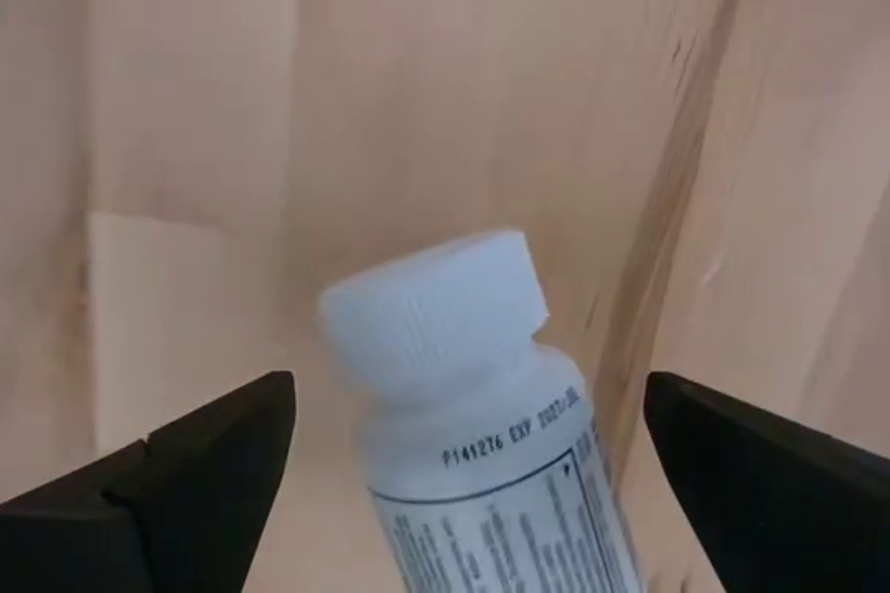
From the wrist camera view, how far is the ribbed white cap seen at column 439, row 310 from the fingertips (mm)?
Close to 25 mm.
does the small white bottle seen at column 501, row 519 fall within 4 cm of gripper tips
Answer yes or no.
Yes.
